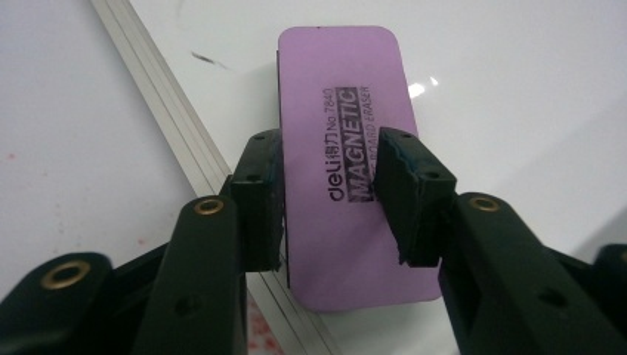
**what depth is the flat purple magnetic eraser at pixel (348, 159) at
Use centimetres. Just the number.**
11.7

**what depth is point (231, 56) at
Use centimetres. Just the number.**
16.1

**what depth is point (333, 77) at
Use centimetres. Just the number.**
13.2

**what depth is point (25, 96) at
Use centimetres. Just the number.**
15.5

